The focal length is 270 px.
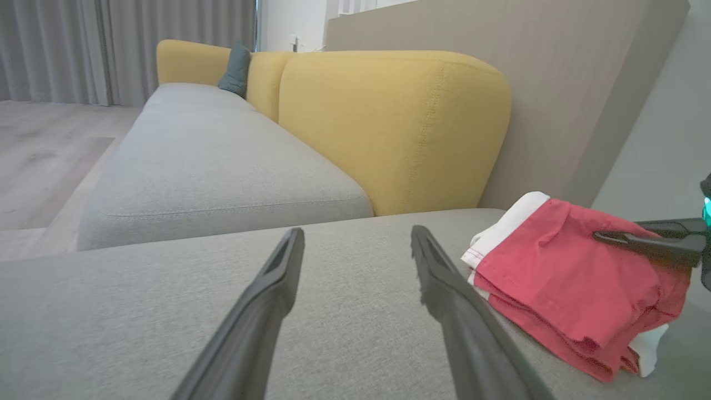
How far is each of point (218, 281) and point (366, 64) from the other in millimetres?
724

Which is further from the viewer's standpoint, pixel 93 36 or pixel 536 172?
pixel 93 36

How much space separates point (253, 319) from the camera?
67mm

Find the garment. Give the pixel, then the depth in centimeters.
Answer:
[555, 278], 25.9 centimeters

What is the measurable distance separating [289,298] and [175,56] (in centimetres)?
282.5

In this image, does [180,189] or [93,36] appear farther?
[93,36]

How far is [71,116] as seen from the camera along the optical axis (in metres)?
2.086

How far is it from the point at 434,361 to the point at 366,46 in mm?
1381

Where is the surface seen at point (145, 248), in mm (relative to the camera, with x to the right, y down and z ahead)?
(-241, 42, 304)

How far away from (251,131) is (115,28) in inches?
116.34

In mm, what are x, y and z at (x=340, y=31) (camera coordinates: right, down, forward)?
(-80, -978, 1454)

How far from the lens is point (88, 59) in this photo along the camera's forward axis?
2.450 metres

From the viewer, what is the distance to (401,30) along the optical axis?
3.451ft

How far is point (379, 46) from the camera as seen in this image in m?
1.175

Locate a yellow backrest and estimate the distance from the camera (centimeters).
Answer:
[389,121], 65.6 centimeters

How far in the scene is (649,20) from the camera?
49.3 centimetres

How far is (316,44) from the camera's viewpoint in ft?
5.653

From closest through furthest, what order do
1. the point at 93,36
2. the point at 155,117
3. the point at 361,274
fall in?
the point at 361,274, the point at 155,117, the point at 93,36

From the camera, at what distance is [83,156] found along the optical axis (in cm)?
139.9
